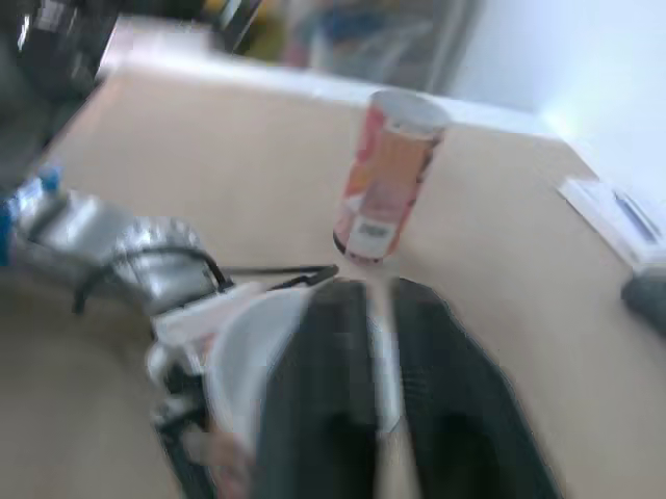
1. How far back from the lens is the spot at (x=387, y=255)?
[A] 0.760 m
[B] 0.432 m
B
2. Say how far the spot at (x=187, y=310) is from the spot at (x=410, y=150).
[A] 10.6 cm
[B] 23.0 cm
B
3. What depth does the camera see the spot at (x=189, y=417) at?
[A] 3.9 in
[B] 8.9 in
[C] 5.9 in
B
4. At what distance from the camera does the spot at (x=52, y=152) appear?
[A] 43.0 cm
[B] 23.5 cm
A
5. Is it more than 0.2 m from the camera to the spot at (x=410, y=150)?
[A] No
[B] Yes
B
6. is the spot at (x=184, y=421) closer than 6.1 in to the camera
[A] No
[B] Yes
A
